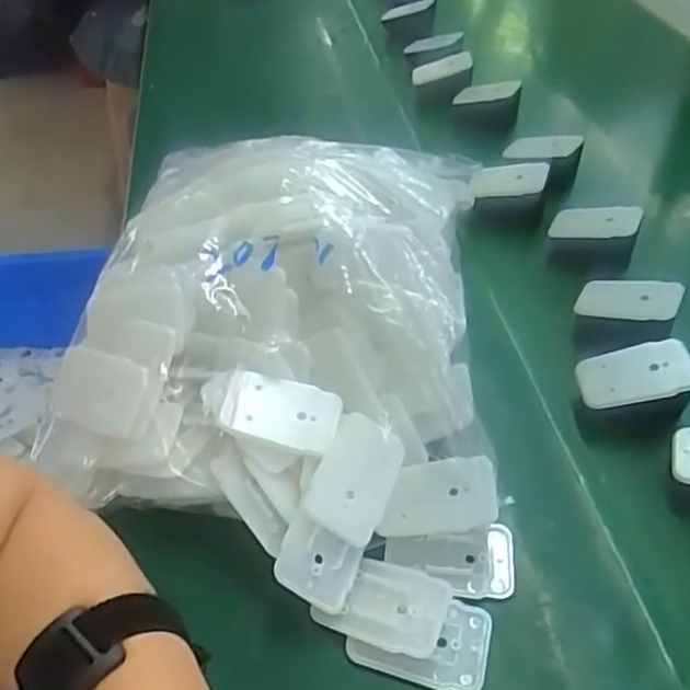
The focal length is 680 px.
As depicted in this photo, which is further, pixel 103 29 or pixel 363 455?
pixel 103 29

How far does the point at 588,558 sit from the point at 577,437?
88 millimetres

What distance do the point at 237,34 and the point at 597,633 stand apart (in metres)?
1.016

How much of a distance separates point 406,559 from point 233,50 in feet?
3.163

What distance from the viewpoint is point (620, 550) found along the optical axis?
0.385 meters

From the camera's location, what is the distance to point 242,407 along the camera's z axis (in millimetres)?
392

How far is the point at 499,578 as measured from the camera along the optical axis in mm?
369

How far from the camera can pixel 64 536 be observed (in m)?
0.299

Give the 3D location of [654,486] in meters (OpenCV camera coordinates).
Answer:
(0.186, 0.085, 0.411)

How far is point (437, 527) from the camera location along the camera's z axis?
0.372 m

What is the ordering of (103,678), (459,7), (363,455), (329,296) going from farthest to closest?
(459,7) → (329,296) → (363,455) → (103,678)

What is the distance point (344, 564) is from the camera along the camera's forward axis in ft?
1.201

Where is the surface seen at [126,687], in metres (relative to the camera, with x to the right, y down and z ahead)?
(-0.077, 0.121, 0.243)

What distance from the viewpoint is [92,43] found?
4.575ft

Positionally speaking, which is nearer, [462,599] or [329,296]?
[462,599]

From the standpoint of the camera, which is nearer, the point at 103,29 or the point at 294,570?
the point at 294,570

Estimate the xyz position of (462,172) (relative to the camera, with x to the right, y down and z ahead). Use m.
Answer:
(0.099, -0.144, 0.573)

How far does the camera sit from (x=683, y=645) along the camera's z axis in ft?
1.128

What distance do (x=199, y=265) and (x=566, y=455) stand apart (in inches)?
10.13

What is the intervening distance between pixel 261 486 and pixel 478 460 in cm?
12.2

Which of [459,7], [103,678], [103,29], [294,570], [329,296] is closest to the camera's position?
[103,678]

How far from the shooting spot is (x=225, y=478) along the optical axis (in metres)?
0.383

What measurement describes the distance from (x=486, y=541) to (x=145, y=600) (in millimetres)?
190
